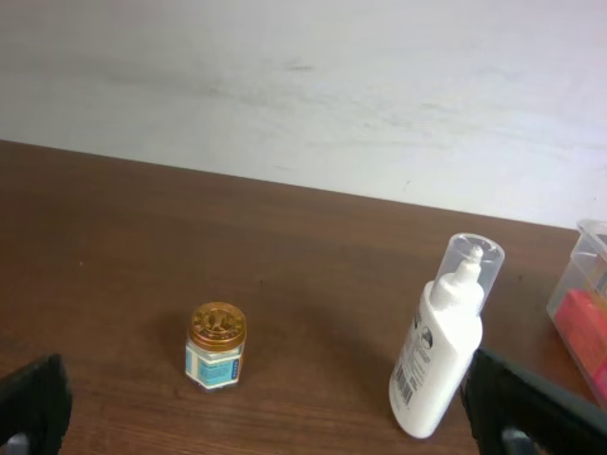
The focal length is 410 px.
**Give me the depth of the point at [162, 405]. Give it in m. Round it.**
~0.27 m

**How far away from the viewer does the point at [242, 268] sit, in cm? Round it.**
~43 cm

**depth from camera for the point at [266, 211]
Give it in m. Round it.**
~0.55 m

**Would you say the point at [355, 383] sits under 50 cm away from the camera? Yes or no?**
Yes

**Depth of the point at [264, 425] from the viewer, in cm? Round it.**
~27 cm

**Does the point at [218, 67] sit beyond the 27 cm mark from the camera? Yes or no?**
Yes

